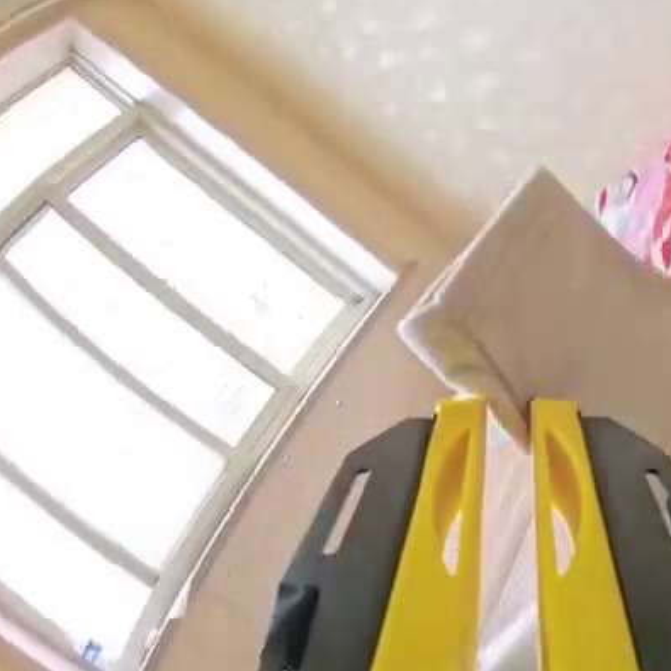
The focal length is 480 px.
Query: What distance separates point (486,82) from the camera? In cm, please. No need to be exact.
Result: 142 cm
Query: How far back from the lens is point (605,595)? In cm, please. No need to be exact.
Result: 6 cm
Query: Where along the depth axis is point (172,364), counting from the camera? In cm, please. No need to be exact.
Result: 185 cm
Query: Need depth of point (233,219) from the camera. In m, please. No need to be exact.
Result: 2.11 m
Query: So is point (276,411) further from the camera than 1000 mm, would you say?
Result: yes
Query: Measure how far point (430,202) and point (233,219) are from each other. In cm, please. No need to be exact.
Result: 84 cm
